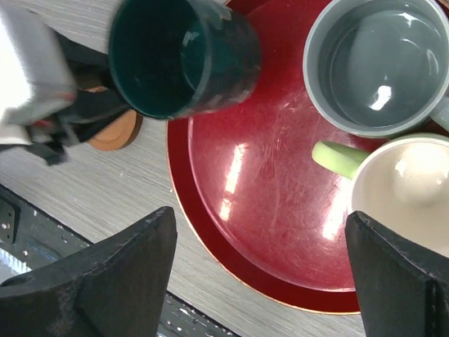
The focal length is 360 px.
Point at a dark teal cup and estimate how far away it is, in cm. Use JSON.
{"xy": [183, 46], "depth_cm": 30.0}
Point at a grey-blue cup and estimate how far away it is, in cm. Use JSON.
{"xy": [380, 55], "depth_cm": 28.3}
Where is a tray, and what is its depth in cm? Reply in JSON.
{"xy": [262, 201], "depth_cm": 36.0}
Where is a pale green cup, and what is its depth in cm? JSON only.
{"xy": [424, 187], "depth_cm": 29.2}
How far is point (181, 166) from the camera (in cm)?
38.0
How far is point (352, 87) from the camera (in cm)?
29.8
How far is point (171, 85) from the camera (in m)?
0.295
